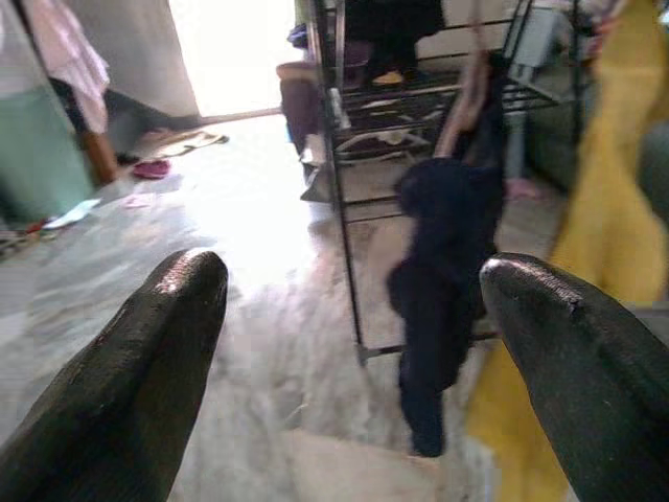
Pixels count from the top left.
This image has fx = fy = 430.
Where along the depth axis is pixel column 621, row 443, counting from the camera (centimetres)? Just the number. 6.2
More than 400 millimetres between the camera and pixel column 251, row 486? yes
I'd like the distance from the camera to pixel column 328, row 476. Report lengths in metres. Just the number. 0.854
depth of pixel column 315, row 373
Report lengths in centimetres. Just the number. 105.7
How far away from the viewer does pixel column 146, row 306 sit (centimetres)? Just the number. 7.1
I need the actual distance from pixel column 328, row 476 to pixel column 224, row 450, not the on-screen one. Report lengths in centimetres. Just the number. 23.7
